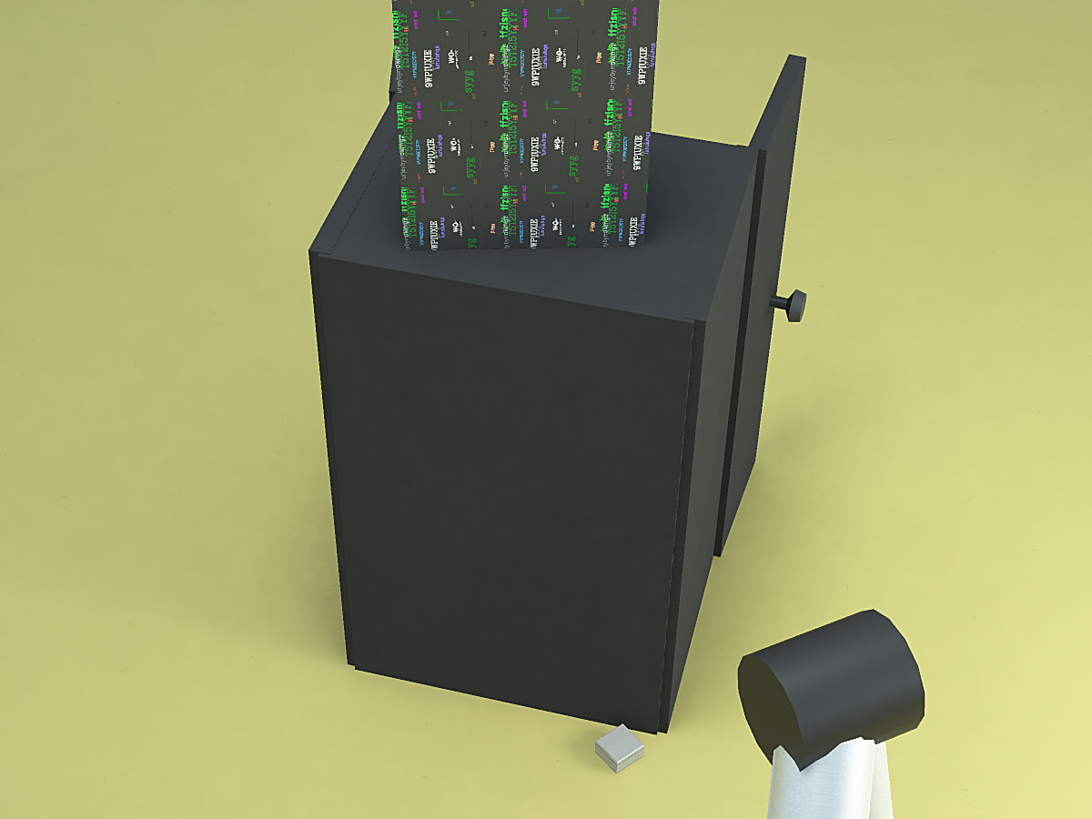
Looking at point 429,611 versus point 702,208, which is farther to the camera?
point 429,611

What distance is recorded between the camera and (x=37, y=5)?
2300 mm

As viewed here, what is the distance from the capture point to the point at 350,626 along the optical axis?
1546 millimetres

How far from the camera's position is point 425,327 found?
129.2cm

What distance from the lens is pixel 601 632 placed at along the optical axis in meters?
1.465

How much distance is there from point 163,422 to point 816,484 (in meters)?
0.610

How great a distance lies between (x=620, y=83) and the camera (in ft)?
3.909

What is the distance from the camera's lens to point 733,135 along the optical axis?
6.976 ft

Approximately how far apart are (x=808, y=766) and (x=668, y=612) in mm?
379

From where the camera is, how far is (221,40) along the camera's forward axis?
2250mm

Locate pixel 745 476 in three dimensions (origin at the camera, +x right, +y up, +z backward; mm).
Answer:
(179, -60, -1710)

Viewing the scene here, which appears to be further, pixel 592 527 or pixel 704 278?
pixel 592 527

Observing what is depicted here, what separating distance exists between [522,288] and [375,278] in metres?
0.102

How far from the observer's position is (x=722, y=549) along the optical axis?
1674mm

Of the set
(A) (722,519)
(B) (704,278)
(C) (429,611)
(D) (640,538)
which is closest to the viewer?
(B) (704,278)

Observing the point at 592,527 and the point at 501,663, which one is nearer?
the point at 592,527

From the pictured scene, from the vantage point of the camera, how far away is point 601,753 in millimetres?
1511

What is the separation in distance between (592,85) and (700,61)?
3.510 feet

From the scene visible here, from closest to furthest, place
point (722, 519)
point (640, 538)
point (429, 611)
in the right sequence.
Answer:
point (640, 538) < point (429, 611) < point (722, 519)

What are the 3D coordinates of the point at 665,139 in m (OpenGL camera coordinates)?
(0.086, 0.194, -1.372)

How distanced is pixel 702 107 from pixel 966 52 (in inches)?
13.44

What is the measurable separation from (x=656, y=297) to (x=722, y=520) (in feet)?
1.422

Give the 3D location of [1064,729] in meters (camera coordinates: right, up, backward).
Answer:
(0.420, -0.259, -1.544)
